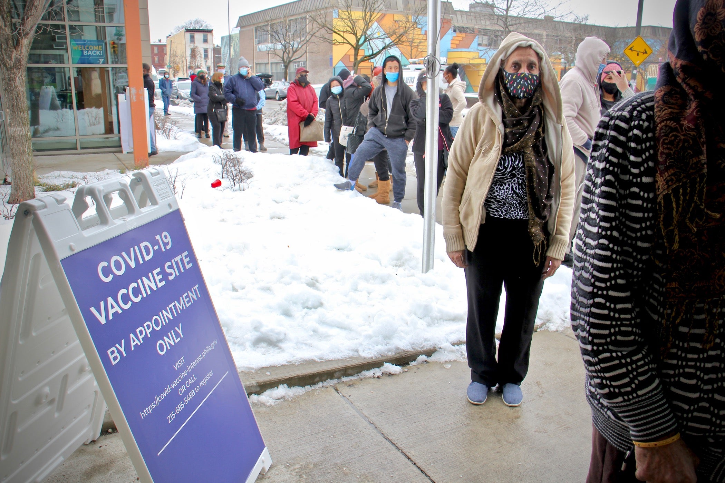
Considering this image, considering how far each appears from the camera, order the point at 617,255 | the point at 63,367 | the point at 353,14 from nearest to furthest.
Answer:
the point at 617,255
the point at 63,367
the point at 353,14

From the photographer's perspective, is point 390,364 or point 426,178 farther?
point 426,178

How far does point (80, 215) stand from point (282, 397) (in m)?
1.69

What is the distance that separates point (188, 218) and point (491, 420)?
4237 millimetres

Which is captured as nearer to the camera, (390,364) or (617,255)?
(617,255)

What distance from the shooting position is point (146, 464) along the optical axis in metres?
1.79

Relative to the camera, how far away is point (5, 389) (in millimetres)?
1928

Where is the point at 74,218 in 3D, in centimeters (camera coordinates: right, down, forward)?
(-97, -8, 178)

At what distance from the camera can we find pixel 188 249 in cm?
235

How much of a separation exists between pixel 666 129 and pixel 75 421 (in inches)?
101

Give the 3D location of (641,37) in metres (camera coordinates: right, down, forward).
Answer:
(9.52, -6.96, 18.12)

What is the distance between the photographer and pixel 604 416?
4.68 ft

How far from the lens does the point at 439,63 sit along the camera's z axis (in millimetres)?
4707

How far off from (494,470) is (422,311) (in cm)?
159

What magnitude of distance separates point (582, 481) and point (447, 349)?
4.43ft

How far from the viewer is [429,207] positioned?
4.93 m

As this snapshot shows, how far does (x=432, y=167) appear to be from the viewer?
505 cm

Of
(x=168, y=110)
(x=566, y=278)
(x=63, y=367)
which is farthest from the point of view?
(x=168, y=110)

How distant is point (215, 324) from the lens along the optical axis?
239 centimetres

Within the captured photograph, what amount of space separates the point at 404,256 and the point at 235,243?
1640 mm

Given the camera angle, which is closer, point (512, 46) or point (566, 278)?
point (512, 46)

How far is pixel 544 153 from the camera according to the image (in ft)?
9.21

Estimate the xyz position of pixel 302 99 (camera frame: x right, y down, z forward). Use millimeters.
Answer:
(-1162, -2765, 10352)
